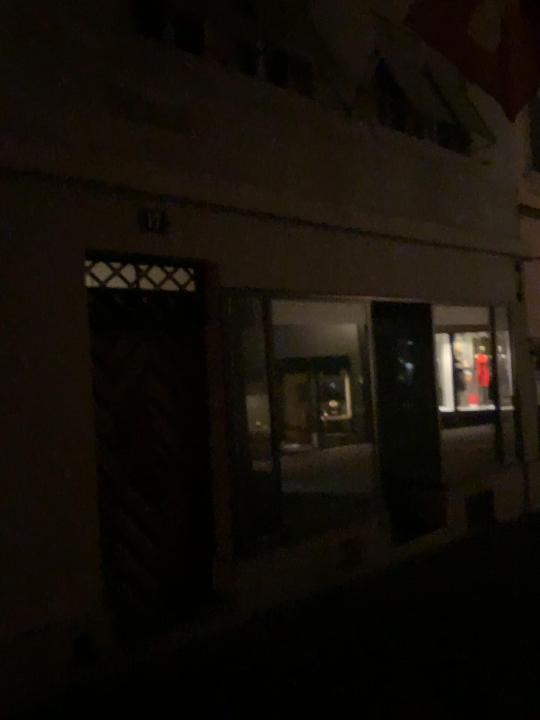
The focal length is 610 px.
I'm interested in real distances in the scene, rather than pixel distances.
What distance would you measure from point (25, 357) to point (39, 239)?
2.15 feet

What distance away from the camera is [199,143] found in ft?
13.5

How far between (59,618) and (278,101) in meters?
3.90

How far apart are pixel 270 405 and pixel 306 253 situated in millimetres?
1261

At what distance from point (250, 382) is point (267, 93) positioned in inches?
87.6

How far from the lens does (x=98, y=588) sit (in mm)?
3523

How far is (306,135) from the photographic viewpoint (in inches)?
196

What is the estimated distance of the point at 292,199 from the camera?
4734mm

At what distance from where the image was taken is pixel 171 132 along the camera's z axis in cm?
396

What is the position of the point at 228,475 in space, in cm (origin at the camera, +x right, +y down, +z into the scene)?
(-29, 86, 423)

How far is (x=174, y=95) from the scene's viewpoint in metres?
4.02

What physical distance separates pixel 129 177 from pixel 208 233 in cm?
72

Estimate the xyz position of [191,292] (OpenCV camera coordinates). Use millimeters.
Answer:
(-555, -427, 4344)

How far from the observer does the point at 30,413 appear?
326cm

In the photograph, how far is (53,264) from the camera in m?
3.39

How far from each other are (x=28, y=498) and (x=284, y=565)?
2049mm

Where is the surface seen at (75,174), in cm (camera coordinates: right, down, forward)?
(-109, -101, 343)

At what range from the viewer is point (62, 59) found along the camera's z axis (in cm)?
346
